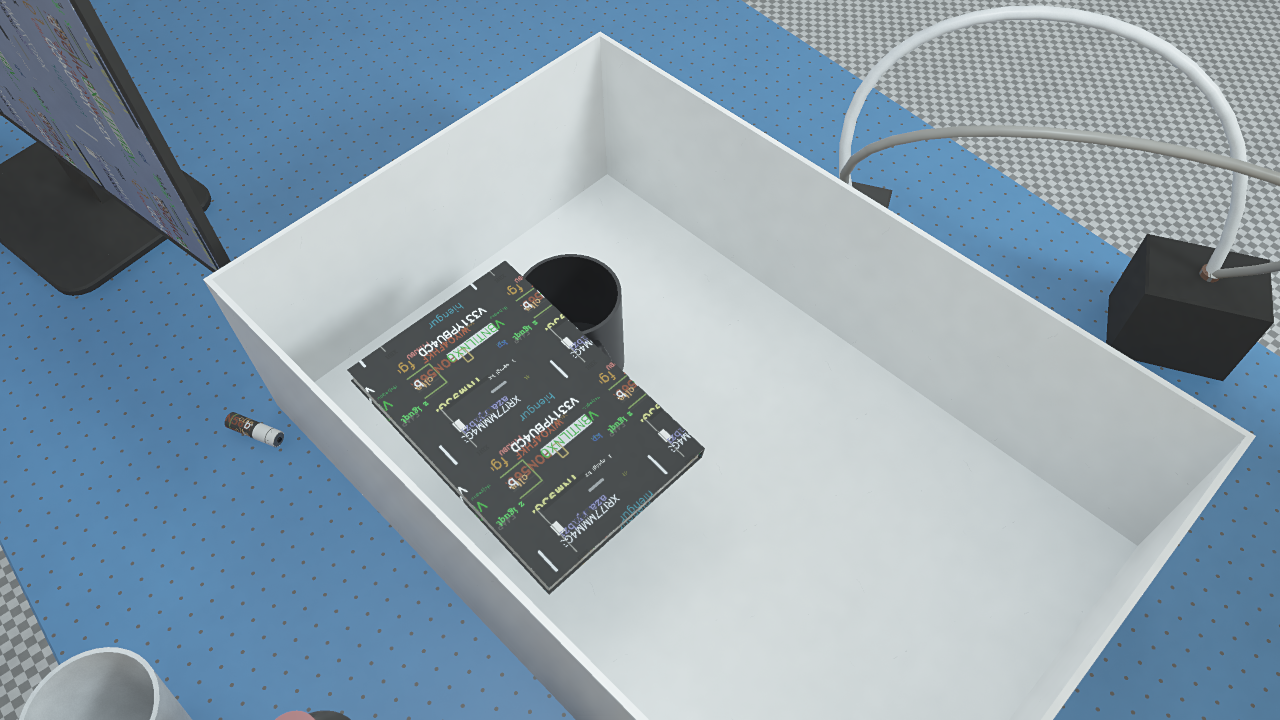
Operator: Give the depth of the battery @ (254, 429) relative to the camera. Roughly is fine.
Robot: 81 centimeters
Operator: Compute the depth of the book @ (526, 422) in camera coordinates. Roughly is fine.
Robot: 69 centimeters
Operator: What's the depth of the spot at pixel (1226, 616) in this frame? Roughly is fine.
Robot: 72 centimeters
